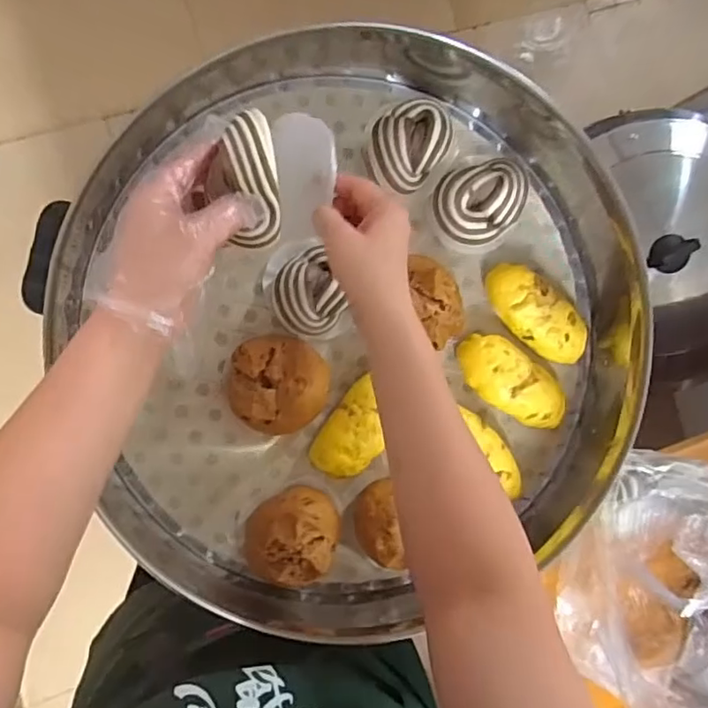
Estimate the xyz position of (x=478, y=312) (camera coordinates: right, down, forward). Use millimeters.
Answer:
(127, -42, 587)

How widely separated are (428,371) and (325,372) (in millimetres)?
149

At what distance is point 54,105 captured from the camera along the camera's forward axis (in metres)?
1.294

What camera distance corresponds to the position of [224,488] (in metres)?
0.543

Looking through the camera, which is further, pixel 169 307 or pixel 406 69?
pixel 406 69

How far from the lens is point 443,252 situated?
22.78 inches

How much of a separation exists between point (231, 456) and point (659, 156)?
90.3 centimetres

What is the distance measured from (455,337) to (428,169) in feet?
0.550

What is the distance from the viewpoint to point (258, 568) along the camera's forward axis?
519mm

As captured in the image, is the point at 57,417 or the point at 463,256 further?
the point at 463,256

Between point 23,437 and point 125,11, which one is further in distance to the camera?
point 125,11

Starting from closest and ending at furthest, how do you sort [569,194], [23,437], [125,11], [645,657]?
[23,437] < [569,194] < [645,657] < [125,11]

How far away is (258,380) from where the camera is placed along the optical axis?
1.641 feet

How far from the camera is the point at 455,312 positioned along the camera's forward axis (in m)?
0.531

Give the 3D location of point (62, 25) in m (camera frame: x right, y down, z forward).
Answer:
(-0.627, -0.707, 1.242)

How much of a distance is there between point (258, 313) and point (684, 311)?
2.779 feet

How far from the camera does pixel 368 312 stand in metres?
0.410

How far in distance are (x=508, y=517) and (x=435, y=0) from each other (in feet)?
4.403

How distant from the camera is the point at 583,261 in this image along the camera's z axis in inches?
23.55

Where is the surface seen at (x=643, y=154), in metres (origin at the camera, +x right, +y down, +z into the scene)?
(0.507, -0.350, 1.013)

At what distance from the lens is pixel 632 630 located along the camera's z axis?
707 mm

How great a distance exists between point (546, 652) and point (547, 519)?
317 millimetres

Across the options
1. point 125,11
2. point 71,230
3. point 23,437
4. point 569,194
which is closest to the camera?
point 23,437
